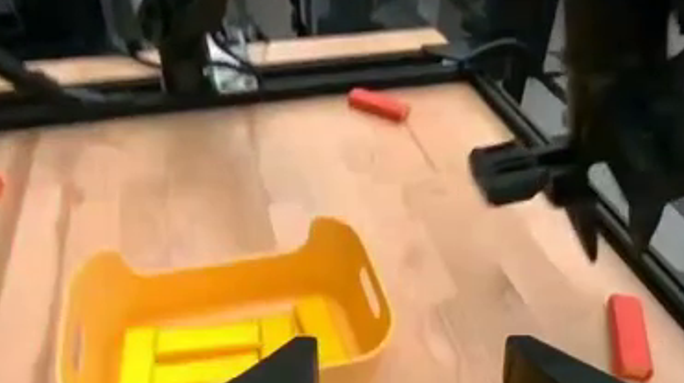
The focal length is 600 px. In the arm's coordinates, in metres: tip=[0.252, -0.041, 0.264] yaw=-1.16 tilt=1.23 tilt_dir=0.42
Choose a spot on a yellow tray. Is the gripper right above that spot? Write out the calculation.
Yellow tray: at (253, 288)
Where the gripper would land: below the image
Offset right in the image: about -0.097 m
Offset up in the image: about 0.269 m
Image right, in the arm's axes = (cos(yaw), sin(yaw)) = (cos(-1.16), sin(-1.16)) = (0.399, -0.917)
Image up, in the arm's axes = (-sin(yaw), cos(yaw)) = (0.917, 0.399)
Move = offset right * image right + offset up * image up = -0.097 * (0.399, -0.917) + 0.269 * (0.917, 0.399) = (0.208, 0.196) m
Target = tip + move = (0.252, -0.041) + (0.208, 0.196) = (0.460, 0.155) m
Length of the move = sqrt(0.208^2 + 0.196^2) = 0.286 m
Lined up (within 0.02 m)? 0.286 >= 0.02, so no
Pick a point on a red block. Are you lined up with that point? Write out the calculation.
Red block: at (625, 313)
Where the gripper would land: below the image
Offset right in the image: about 0.194 m
Offset up in the image: about 0.255 m
Image right, in the arm's axes = (cos(yaw), sin(yaw)) = (cos(-1.16), sin(-1.16)) = (0.399, -0.917)
Image up, in the arm's axes = (-sin(yaw), cos(yaw)) = (0.917, 0.399)
Move = offset right * image right + offset up * image up = 0.194 * (0.399, -0.917) + 0.255 * (0.917, 0.399) = (0.311, -0.076) m
Target = tip + move = (0.252, -0.041) + (0.311, -0.076) = (0.563, -0.117) m
Length of the move = sqrt(0.311^2 + (-0.076)^2) = 0.320 m
Lined up (within 0.02 m)? 0.320 >= 0.02, so no
